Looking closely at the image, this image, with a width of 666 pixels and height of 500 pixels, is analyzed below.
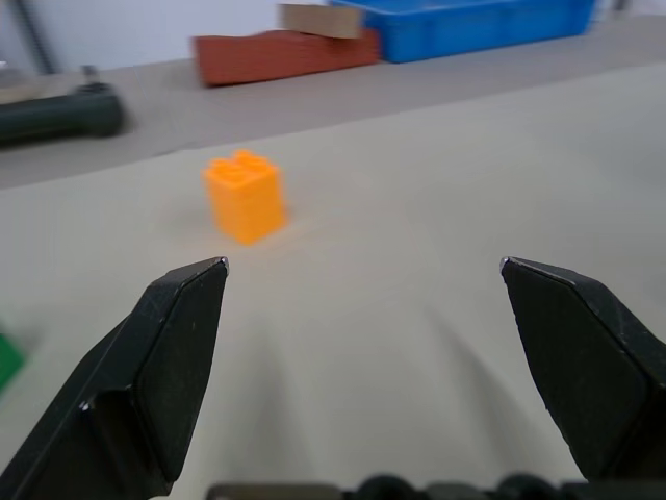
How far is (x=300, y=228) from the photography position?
0.24m

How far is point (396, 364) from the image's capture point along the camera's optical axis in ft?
0.53

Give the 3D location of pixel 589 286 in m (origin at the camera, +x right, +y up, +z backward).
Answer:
(0.048, -0.007, -0.076)

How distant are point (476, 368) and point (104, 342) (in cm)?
13.2

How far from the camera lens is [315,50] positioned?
0.51 m

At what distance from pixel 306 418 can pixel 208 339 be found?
0.07m

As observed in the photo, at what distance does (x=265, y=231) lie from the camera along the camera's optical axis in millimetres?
240

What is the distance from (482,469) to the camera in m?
0.12

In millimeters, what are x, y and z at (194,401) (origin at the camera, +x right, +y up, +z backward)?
(-26, -28, -77)

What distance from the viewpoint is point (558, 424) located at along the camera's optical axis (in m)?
0.08

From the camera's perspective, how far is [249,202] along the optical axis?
22.4 centimetres

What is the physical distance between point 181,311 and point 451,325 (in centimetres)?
12.9

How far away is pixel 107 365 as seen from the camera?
0.199 feet

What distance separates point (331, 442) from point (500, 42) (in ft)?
1.96

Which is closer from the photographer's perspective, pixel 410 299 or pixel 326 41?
pixel 410 299

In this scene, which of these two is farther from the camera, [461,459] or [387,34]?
[387,34]

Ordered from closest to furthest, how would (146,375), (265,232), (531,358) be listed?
(146,375), (531,358), (265,232)

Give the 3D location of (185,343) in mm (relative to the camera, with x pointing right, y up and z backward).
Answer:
(-27, -17, -74)

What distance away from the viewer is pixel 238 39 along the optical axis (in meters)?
0.49

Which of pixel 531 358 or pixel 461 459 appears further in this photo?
pixel 461 459

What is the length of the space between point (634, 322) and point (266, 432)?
0.11 meters

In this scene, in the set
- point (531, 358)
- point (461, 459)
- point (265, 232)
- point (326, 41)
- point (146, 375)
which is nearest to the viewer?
point (146, 375)
